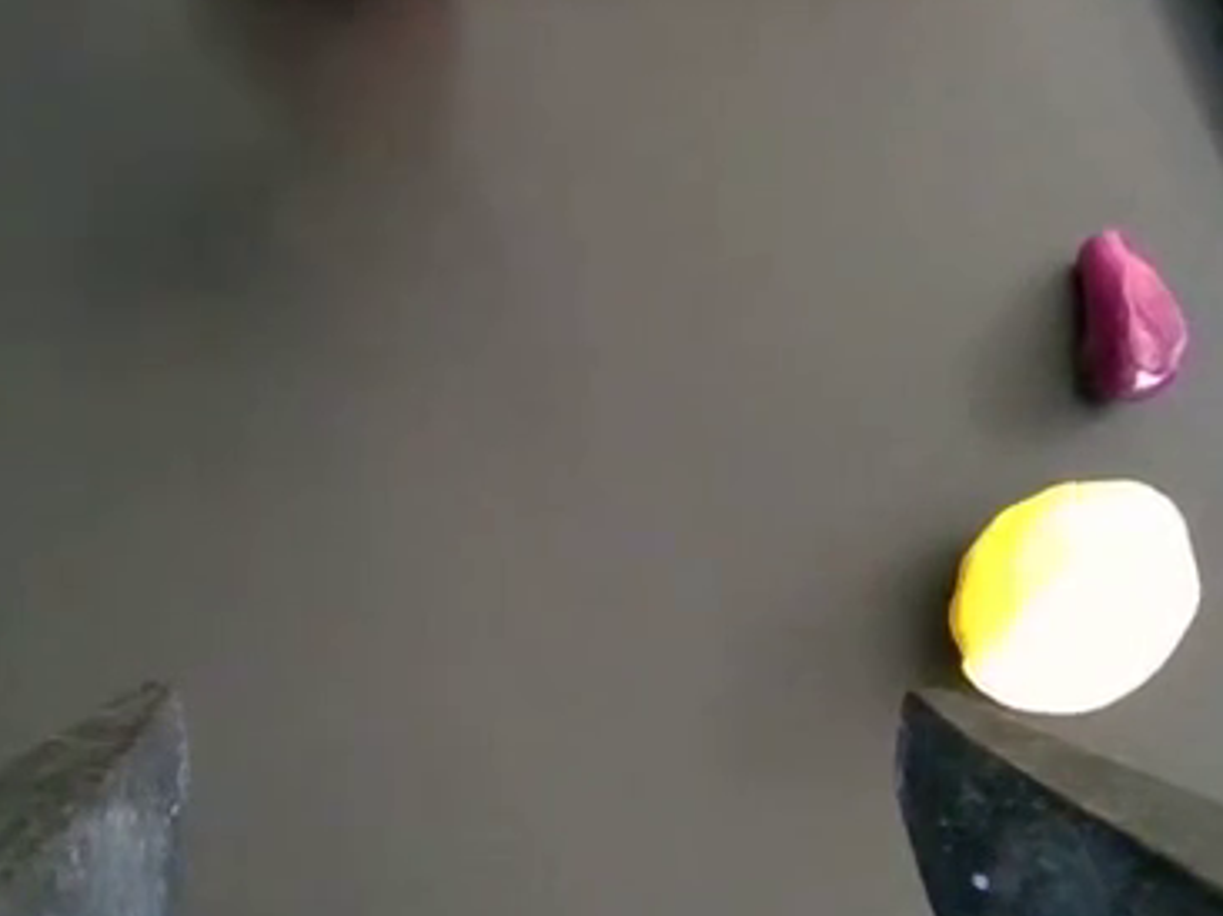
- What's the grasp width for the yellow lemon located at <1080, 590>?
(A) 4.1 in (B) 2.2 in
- B
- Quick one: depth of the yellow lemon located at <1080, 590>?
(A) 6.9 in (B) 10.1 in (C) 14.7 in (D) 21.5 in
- B
